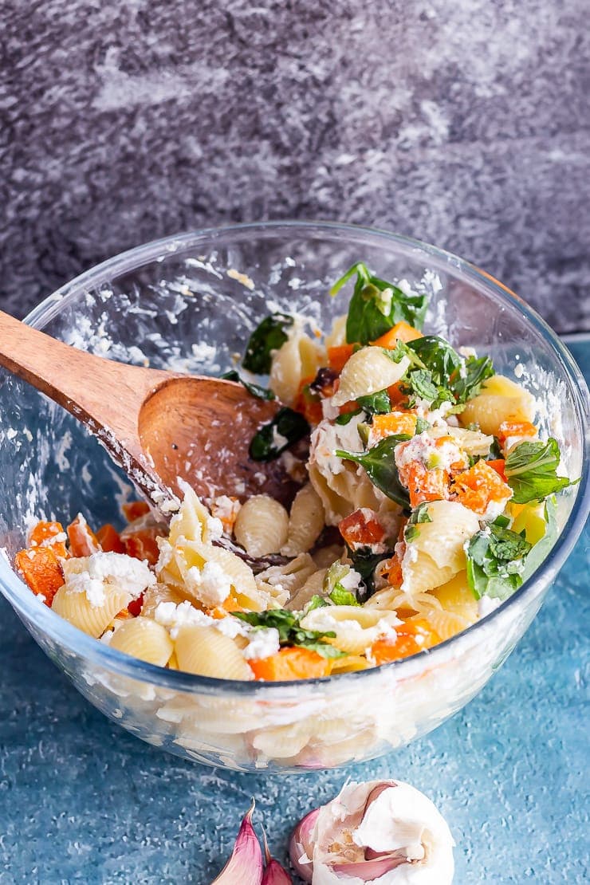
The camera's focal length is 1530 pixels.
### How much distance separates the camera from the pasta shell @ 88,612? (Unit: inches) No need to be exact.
23 inches.

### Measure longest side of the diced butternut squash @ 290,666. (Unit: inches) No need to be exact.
1 inch.

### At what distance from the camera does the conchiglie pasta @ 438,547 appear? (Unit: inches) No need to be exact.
23 inches.

